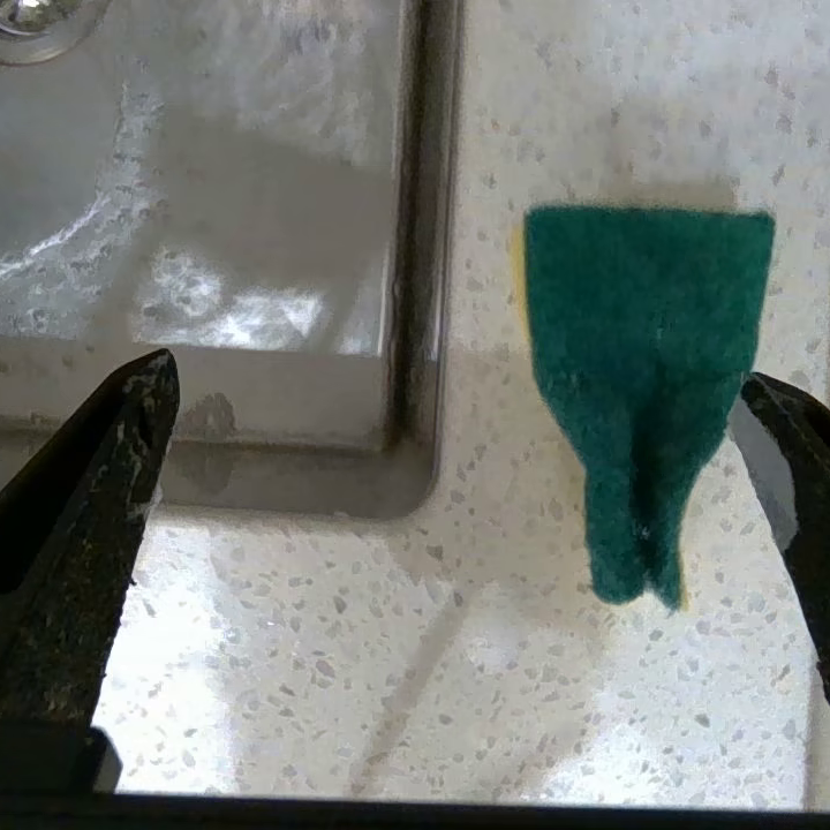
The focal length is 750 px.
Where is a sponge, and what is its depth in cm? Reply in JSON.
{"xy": [643, 278], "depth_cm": 17.7}
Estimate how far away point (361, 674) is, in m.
0.183
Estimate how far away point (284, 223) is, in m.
0.410
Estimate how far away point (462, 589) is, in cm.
18.3
